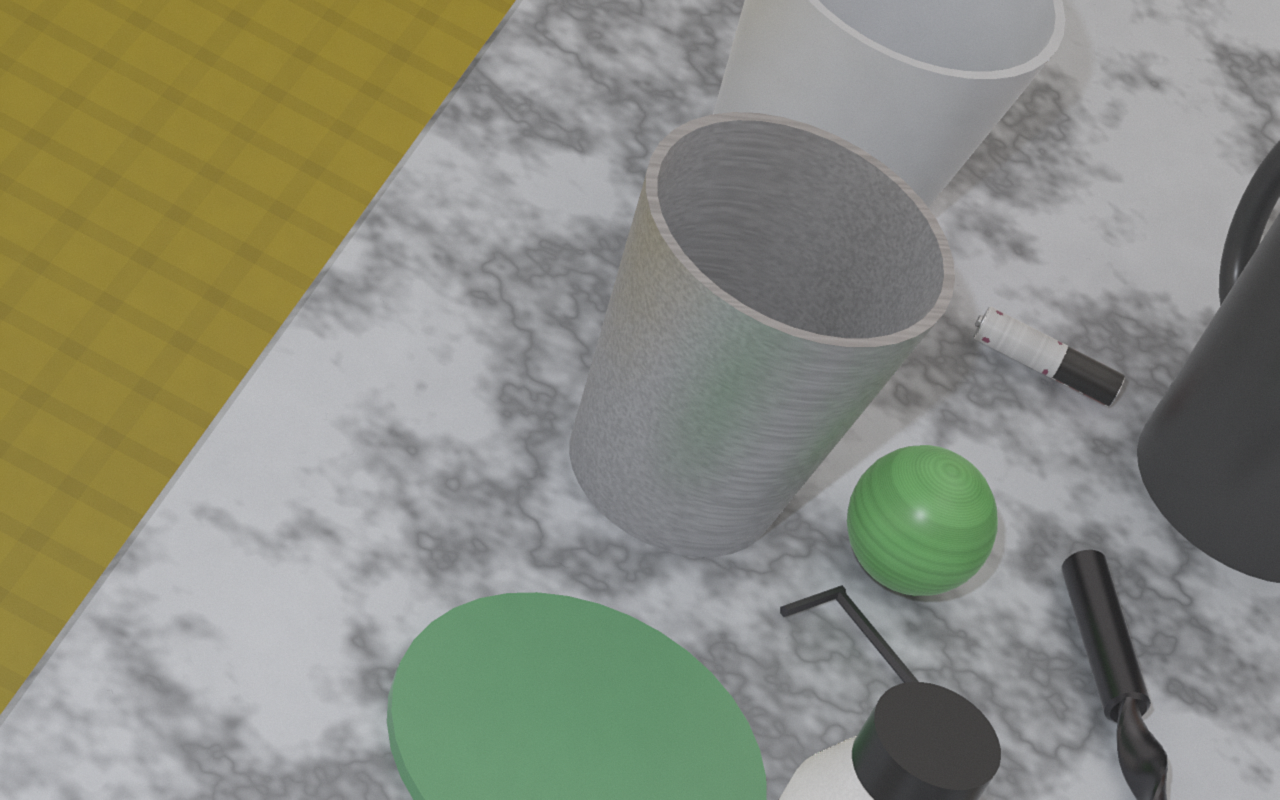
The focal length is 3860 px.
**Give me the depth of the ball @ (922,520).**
1000 millimetres

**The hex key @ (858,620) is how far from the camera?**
1011 millimetres

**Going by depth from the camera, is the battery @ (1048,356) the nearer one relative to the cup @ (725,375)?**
No

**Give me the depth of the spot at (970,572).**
1011 millimetres

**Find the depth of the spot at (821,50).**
1047 millimetres

